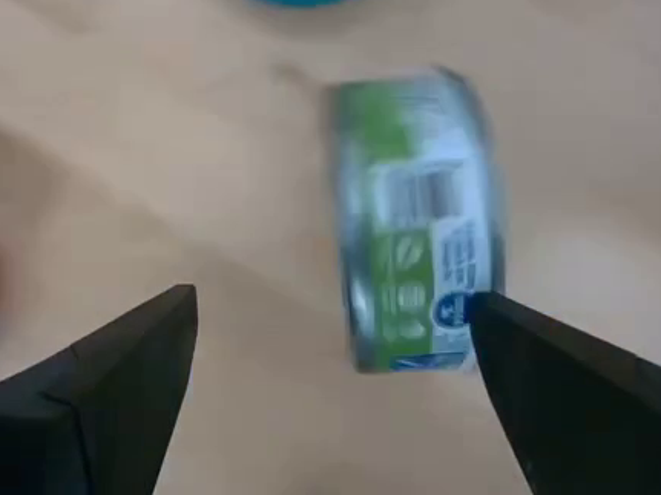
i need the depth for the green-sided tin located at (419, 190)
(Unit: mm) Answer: 108
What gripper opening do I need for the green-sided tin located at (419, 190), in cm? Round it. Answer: 4
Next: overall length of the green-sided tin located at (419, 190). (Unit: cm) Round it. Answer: 7
